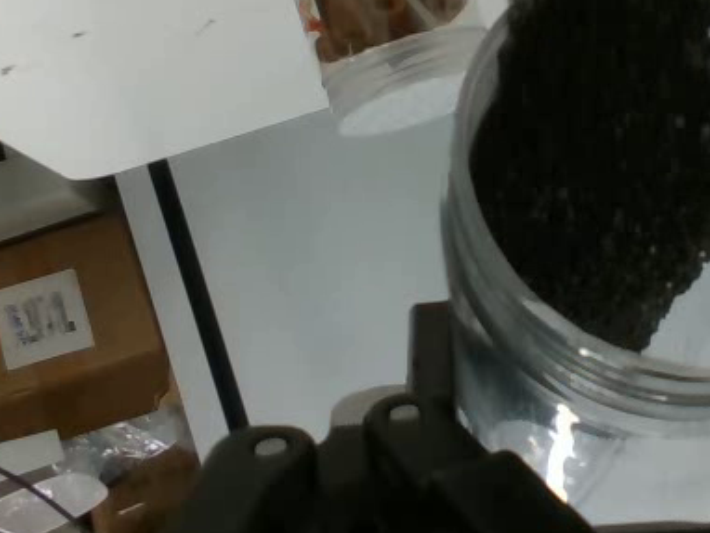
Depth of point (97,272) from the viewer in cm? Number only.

136.3

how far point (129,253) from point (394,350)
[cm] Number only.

37.8

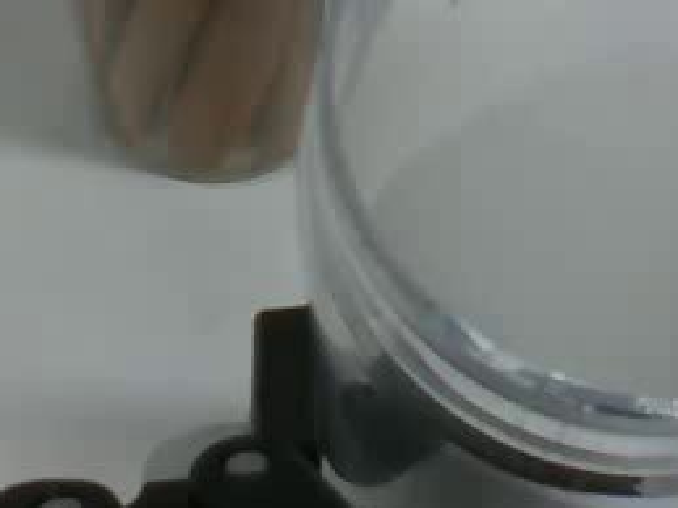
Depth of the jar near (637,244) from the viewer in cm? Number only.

19.0

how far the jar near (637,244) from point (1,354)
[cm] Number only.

18.8

